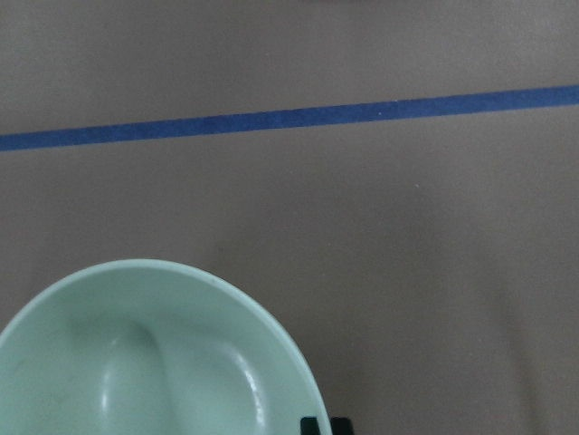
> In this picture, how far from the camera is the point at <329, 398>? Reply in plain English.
The point at <329, 398> lies at roughly 0.198 metres from the camera.
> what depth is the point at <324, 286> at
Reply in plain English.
The camera's distance to the point at <324, 286> comes out to 0.204 metres.
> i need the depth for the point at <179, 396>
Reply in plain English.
Relative to the camera, the point at <179, 396> sits at a depth of 0.195 metres.
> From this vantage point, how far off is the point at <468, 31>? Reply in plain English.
From the viewpoint of this photo, the point at <468, 31> is 0.208 metres away.
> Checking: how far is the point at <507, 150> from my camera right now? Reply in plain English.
The z-distance from the camera to the point at <507, 150> is 0.199 metres.
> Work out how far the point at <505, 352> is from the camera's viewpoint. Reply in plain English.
In this image, the depth of the point at <505, 352> is roughly 0.190 metres.
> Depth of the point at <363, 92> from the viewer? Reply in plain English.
By my estimate, the point at <363, 92> is 0.212 metres from the camera.
